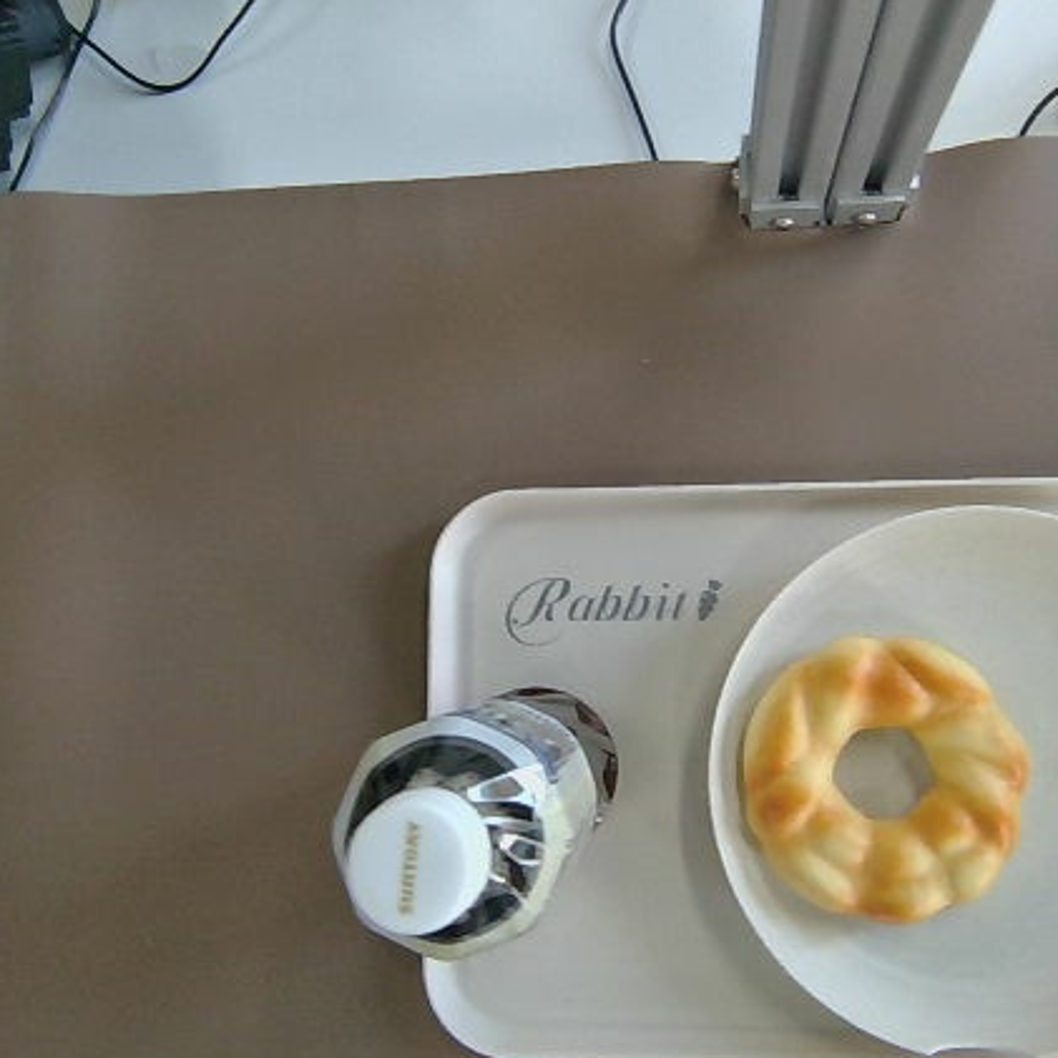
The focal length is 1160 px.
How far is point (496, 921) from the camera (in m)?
0.286
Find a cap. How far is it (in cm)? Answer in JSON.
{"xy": [418, 853], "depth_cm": 27.5}
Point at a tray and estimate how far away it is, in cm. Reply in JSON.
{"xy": [619, 596], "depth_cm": 47.3}
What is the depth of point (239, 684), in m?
0.488
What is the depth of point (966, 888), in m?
0.419
